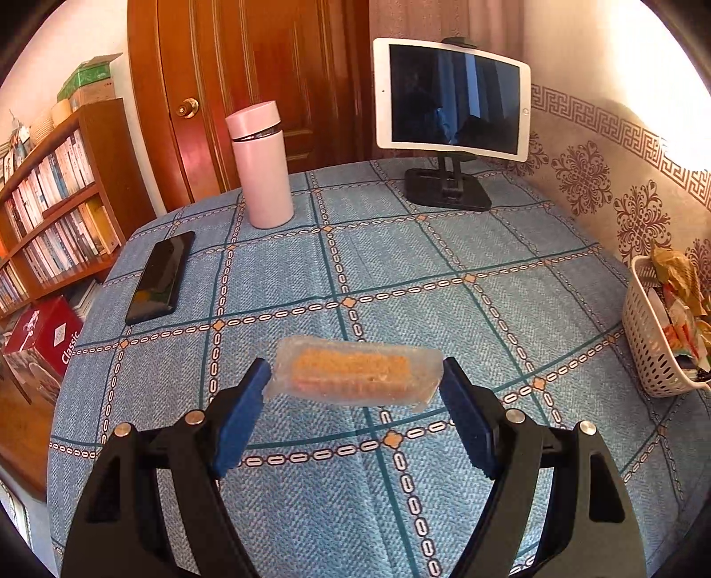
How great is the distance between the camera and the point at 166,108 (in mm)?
592

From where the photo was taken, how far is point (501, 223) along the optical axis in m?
0.34

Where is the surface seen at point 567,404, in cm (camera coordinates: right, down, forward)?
(17.1, 9.0, 15.4)

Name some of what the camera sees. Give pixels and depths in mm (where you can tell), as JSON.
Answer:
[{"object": "crowded white basket", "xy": [645, 337]}, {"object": "blue tablecloth", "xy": [399, 267], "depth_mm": 279}, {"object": "wrapped wafer snack", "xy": [355, 375], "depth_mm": 102}]

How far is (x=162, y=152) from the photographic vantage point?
2.267ft

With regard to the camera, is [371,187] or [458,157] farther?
[371,187]

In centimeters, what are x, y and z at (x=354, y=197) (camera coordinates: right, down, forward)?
(0.3, -14.3, 39.8)

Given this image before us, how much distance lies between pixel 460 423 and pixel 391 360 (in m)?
0.04

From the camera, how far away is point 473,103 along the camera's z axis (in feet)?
0.93

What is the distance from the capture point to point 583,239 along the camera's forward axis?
0.995 feet

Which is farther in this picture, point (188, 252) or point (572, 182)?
point (572, 182)

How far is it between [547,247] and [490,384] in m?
0.23

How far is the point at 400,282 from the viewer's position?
0.26 meters

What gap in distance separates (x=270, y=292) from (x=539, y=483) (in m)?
0.28

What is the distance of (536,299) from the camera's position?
235mm

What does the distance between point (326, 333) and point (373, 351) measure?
0.380ft

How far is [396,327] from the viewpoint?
22.3 centimetres

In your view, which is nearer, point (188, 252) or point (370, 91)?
point (188, 252)
